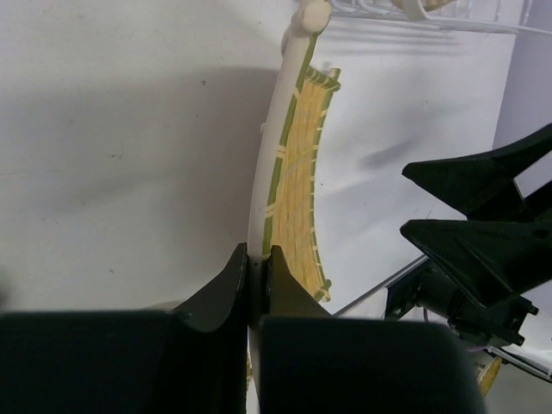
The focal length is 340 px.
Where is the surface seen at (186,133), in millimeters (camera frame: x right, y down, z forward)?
(-60, -52, 230)

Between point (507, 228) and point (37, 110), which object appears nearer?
point (37, 110)

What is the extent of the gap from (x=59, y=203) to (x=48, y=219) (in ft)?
0.03

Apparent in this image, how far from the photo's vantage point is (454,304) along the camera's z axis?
0.49 m

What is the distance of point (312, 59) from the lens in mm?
284

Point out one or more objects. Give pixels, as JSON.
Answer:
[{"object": "plate", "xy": [297, 172]}]

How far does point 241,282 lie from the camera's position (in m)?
0.10

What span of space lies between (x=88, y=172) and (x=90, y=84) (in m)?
0.05

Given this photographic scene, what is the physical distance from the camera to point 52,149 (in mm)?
183

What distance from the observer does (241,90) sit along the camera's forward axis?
0.815 feet

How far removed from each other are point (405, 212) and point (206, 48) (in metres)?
0.36

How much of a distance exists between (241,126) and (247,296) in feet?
0.62

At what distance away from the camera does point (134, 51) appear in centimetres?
19.5

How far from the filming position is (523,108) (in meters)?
0.62

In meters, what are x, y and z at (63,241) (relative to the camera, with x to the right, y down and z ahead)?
(-0.126, 0.019, 0.199)

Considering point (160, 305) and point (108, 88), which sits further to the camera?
point (160, 305)

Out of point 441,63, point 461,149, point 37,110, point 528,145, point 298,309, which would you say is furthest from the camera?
point 461,149

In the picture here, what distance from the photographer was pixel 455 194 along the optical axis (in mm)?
303
